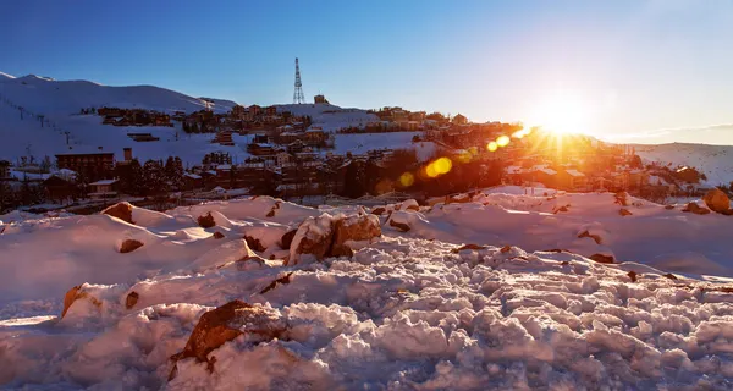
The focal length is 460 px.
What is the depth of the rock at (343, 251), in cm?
737.3
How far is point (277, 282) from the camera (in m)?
5.00
